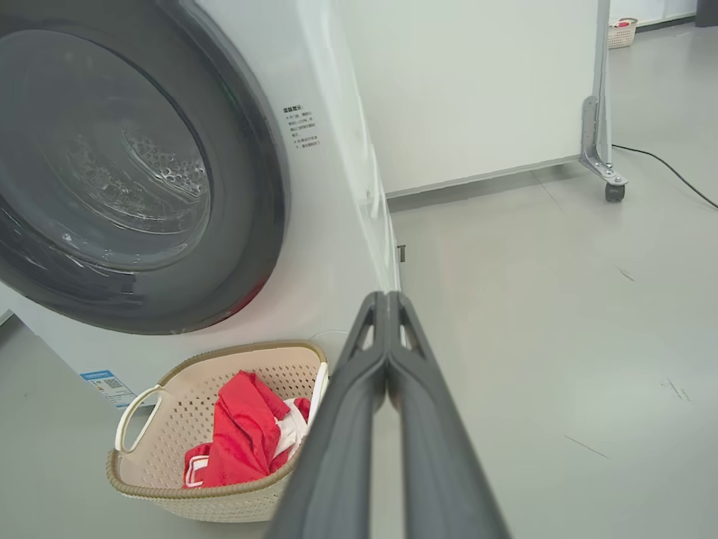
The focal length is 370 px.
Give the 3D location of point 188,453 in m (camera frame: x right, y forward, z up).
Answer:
(-0.254, 0.547, -0.272)

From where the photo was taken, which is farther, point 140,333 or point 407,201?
point 407,201

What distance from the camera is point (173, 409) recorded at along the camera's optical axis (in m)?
0.559

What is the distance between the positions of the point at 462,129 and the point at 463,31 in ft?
0.730

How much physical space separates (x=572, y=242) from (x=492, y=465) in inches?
21.26

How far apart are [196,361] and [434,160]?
2.527 ft

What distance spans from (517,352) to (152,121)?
0.612 meters

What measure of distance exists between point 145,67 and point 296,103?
0.148 m

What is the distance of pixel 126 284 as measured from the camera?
0.495 metres

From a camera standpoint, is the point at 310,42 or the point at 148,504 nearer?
the point at 310,42

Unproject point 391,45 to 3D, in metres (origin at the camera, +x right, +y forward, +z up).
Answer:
(0.073, 0.837, 0.515)

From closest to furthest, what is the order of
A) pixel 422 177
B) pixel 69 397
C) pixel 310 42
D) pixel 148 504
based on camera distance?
pixel 310 42, pixel 148 504, pixel 69 397, pixel 422 177

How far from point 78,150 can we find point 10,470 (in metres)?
0.653

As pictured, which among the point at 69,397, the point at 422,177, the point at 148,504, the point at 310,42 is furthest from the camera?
the point at 422,177

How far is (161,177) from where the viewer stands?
46.9 cm

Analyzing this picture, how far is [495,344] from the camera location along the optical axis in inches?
24.78

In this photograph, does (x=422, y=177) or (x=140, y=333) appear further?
(x=422, y=177)

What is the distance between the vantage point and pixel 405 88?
897mm

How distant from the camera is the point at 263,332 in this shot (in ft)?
1.850

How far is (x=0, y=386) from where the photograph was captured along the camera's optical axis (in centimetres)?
91.2

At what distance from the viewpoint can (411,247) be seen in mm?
941

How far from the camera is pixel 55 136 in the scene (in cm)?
44.7

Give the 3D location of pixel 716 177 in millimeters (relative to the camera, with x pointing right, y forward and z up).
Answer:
(874, 848, 225)
